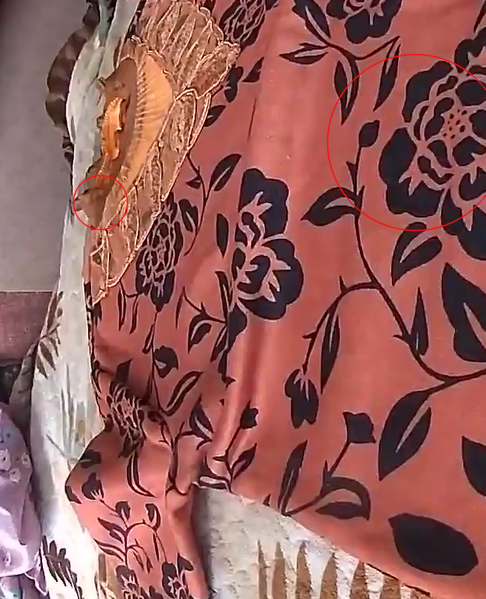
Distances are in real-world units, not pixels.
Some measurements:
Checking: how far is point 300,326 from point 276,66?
approximately 117 millimeters
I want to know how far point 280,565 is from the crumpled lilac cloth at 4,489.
approximately 454 millimeters
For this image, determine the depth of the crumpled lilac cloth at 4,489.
approximately 507 millimeters
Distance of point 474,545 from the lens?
approximately 115 millimeters
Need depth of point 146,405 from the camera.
approximately 296 millimeters
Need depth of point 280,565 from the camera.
approximately 202 millimeters
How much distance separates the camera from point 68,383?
approximately 504 millimeters
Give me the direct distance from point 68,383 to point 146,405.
approximately 249 millimeters
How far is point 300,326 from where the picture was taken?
approximately 193 millimeters
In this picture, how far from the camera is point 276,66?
approximately 200 millimeters
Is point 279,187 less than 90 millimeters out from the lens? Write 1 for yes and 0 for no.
0
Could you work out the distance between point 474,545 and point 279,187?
approximately 156 millimeters
